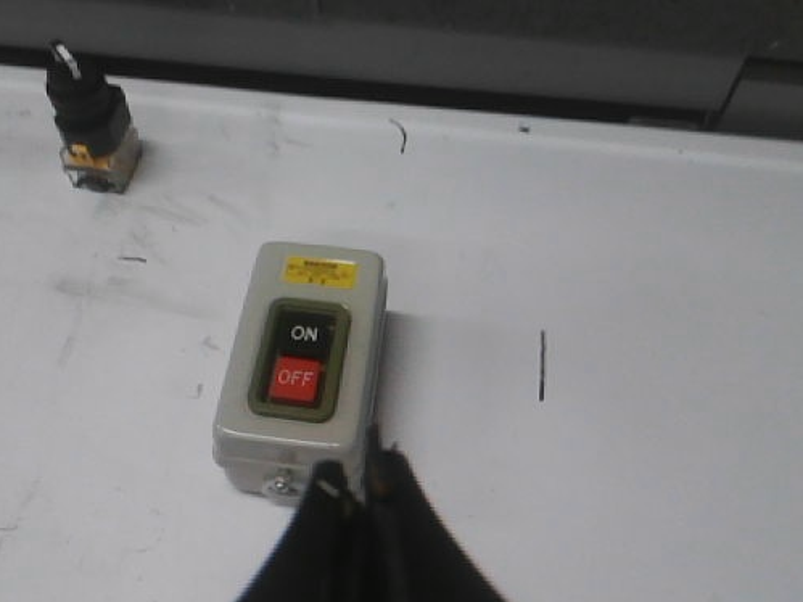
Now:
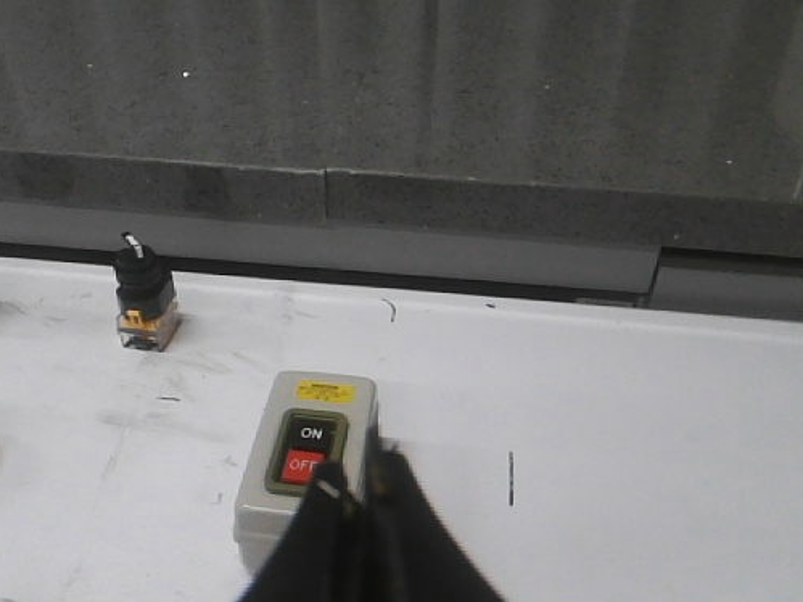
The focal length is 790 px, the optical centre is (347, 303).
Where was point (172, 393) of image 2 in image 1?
[137, 251]
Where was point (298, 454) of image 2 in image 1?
[288, 363]
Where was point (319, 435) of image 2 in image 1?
[314, 335]
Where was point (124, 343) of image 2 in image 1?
[75, 182]
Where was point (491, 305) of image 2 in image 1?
[525, 128]
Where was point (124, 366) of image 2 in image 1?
[77, 213]
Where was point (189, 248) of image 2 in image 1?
[146, 48]
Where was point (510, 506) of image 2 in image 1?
[540, 401]
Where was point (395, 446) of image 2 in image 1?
[405, 321]
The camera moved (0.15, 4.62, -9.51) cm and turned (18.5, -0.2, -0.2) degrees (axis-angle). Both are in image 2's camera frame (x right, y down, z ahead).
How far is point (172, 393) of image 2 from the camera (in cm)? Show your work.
Same point in image 1: (137, 251)
Lens distortion: small
Corrected for the turn = (137, 251) rotated by (-18.5, 0.2, 0.2) degrees = (133, 510)
Disparity in y = 510 - 393 = 117 px
Pixels from centre = 510 - 303 = 207 px
Depth = (focal length · move down - pixels from centre · move ahead) / disparity = (790 · 4.62 - 207 · (-9.51)) / 117 = (3649.8 - (-1968.57)) / 117 = 5618.37 / 117 = 48.0 cm
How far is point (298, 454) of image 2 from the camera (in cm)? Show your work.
Same point in image 1: (288, 363)
Lens distortion: small
Corrected for the turn = (288, 363) rotated by (-18.5, 0.2, 0.2) degrees = (285, 636)
Disparity in y = 636 - 454 = 182 px
Pixels from centre = 636 - 303 = 333 px
Depth = (focal length · move down - pixels from centre · move ahead) / disparity = (790 · 4.62 - 333 · (-9.51)) / 182 = (3649.8 - (-3166.83)) / 182 = 6816.63 / 182 = 37.5 cm
